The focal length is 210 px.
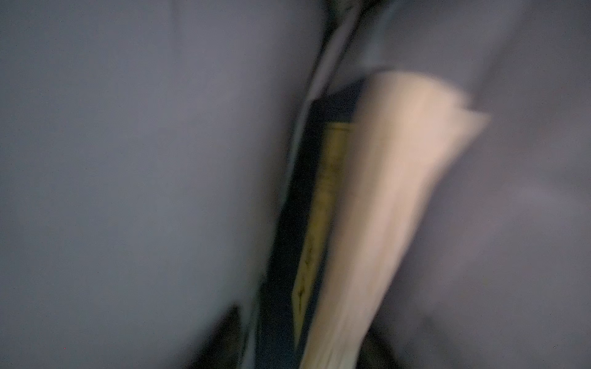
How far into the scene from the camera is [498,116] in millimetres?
53

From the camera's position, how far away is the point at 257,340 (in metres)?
0.118

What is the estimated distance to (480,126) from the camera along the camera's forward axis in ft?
0.184

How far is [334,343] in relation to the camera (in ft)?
0.226

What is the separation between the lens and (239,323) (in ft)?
0.267

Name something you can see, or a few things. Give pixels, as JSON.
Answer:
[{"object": "yellow-labelled book", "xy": [281, 239]}]
